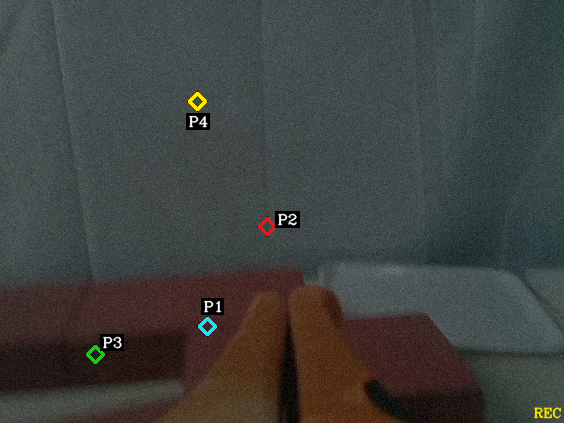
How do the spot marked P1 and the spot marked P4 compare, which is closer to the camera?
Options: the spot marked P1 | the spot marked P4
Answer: the spot marked P1
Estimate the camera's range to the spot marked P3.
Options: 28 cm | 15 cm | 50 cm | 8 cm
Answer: 50 cm
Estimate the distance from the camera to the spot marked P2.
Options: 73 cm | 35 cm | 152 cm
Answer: 73 cm
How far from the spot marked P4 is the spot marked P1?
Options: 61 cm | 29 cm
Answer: 29 cm
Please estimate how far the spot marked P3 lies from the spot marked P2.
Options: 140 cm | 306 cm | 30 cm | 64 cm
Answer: 30 cm
